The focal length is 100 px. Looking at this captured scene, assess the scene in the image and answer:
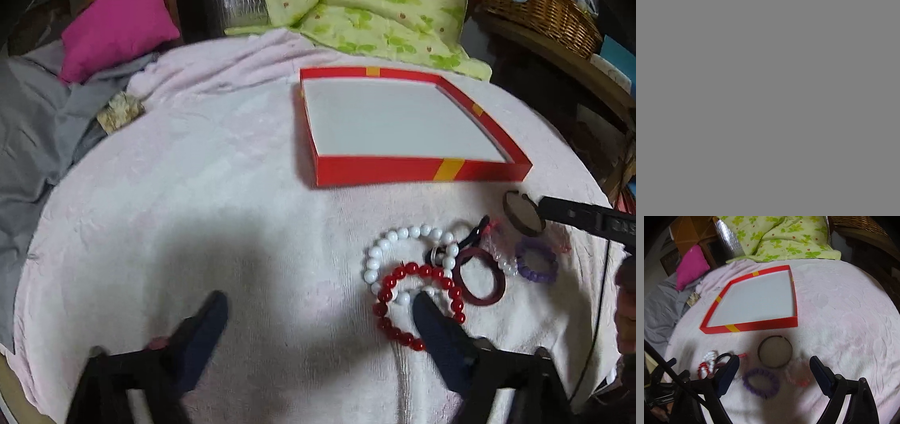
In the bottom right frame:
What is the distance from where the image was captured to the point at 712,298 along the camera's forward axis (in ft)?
1.299

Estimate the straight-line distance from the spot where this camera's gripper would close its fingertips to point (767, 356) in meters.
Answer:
0.041

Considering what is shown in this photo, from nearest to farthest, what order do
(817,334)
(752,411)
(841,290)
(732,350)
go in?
(752,411)
(817,334)
(732,350)
(841,290)

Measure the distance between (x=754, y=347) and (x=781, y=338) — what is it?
0.184 ft

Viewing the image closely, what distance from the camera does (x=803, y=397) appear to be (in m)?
0.114

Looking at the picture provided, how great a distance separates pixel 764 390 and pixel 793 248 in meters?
0.742

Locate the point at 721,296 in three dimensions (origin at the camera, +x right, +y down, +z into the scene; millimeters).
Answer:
(-200, -124, 327)

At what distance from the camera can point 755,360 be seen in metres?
0.168

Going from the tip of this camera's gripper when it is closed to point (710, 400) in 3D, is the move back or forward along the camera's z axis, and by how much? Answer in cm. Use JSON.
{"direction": "back", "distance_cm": 8.8}

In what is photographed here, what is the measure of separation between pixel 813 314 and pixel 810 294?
7.0 centimetres

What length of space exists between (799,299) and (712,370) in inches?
10.27

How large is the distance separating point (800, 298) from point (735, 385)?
0.784 ft

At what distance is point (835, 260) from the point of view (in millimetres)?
368

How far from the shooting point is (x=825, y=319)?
0.595 feet

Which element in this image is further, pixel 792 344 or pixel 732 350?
pixel 732 350

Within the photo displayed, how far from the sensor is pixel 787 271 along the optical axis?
32.0 centimetres

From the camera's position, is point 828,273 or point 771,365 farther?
point 828,273

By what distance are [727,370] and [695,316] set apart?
1.420 feet

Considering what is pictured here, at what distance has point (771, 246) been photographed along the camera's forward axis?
0.537 meters

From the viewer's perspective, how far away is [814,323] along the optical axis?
0.183 meters

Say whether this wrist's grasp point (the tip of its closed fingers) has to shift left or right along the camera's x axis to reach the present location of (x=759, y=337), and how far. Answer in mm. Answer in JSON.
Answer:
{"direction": "left", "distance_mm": 29}

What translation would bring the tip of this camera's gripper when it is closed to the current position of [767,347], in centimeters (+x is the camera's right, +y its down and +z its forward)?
(-1.3, -0.3, 4.9)

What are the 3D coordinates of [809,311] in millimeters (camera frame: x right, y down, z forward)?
(77, -38, 202)

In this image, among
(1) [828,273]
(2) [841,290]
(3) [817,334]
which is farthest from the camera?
(1) [828,273]

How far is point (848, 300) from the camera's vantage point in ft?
0.640

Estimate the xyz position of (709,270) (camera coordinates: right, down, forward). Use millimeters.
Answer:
(-570, -521, 623)

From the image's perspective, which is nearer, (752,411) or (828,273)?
(752,411)
